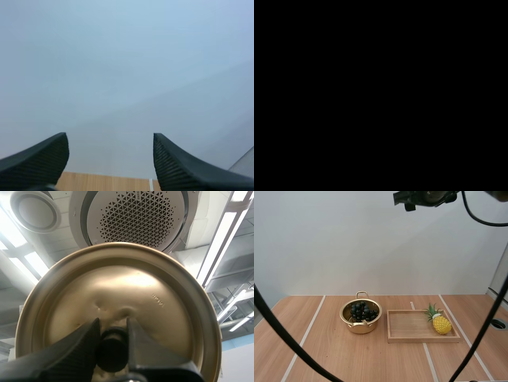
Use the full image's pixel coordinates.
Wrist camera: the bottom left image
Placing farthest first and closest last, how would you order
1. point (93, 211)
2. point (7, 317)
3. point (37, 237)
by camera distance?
1. point (7, 317)
2. point (37, 237)
3. point (93, 211)

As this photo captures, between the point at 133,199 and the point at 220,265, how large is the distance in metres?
1.273

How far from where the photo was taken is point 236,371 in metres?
0.496

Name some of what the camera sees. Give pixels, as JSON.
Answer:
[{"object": "gold lid", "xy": [139, 294]}]

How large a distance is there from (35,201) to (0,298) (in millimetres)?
1399

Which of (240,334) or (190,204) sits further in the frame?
(240,334)

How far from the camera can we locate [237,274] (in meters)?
1.863

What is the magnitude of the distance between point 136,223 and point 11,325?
2.231 metres

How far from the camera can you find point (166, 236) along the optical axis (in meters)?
1.092

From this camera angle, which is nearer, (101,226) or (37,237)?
(101,226)

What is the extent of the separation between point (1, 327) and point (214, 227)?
2.945 metres

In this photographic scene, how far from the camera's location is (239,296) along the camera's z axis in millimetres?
2273

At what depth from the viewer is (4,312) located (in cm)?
190.0

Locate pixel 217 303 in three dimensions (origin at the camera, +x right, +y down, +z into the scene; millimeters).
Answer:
(1582, 303, 2748)

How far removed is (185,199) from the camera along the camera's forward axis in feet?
3.019

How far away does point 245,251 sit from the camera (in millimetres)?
1638

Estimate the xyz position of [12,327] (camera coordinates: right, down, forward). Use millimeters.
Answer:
(-1642, 584, 2146)

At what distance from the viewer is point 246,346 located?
523mm
